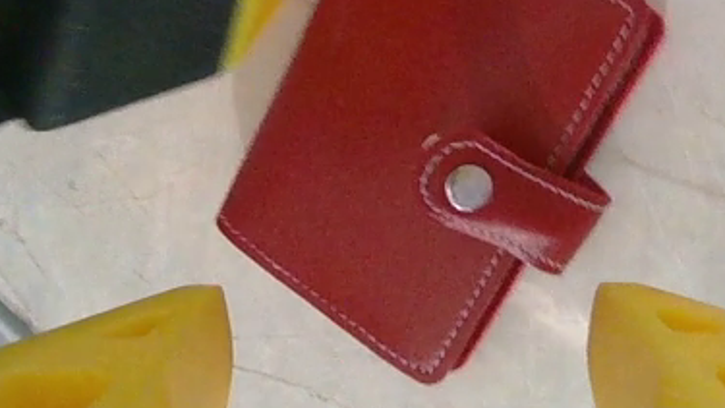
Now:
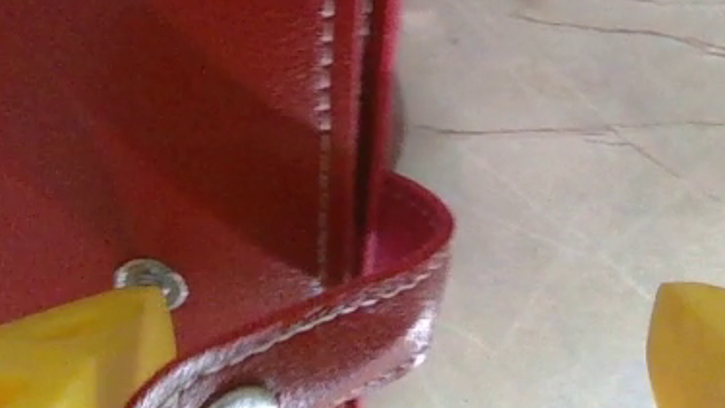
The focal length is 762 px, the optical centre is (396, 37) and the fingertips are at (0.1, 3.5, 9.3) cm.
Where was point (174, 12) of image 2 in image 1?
[533, 16]
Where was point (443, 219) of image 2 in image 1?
[607, 196]
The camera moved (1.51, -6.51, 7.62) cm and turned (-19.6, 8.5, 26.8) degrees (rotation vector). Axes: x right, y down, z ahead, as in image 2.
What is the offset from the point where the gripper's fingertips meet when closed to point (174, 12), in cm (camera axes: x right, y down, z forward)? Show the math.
Match in image 1: (533, 16)
Lens distortion: small
Without the rotation = (533, 16) rotated by (19.6, -8.5, -26.8) degrees = (339, -285)
Shift in y = -285 - 12 = -297 px
Pixels from centre = -285 - 37 = -322 px
Depth = (focal length * move down - pixels from centre * move ahead) / shift = (762 * (-6.51) - (-322) * 7.62) / (-297) = (-4960.62 - (-2453.64)) / (-297) = -2506.98 / (-297) = 8.4 cm
Right of the camera = (x - centre x) * depth / focal length = (174 - 396) * 8.4 / 762 = -2.4 cm
Down from the camera = (y - centre y) * depth / focal length = (12 - 37) * 8.4 / 762 = -0.3 cm
From the fingertips = (right, down, depth) - fingertips = (-2.4, -0.3, 8.4) - (0.1, 3.5, 9.3) = (-2.5, -3.8, -0.9) cm
Between the fingers? no
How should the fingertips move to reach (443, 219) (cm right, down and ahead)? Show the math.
Match in image 1: (607, 196)
Lens distortion: small
Without the rotation = (607, 196) rotated by (19.6, -8.5, -26.8) degrees = (481, -143)
Shift in y = -143 - 219 = -362 px
Pixels from centre = -143 - 37 = -180 px
Depth = (focal length * move down - pixels from centre * move ahead) / shift = (762 * (-6.51) - (-180) * 7.62) / (-362) = (-4960.62 - (-1371.6)) / (-362) = -3589.02 / (-362) = 9.9 cm
Right of the camera = (x - centre x) * depth / focal length = (443 - 396) * 9.9 / 762 = 0.6 cm
Down from the camera = (y - centre y) * depth / focal length = (219 - 37) * 9.9 / 762 = 2.4 cm
From the fingertips = (right, down, depth) - fingertips = (0.6, 2.4, 9.9) - (0.1, 3.5, 9.3) = (0.5, -1.1, 0.6) cm
Between the fingers? maybe
